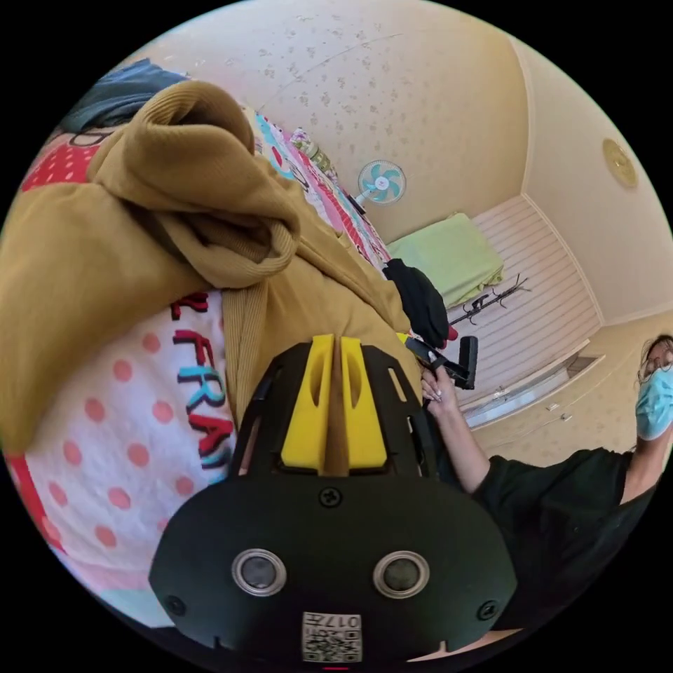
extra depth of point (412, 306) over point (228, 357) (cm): 67.1
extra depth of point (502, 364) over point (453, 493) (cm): 229.9
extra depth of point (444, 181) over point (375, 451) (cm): 162.6
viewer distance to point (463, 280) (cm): 223.8
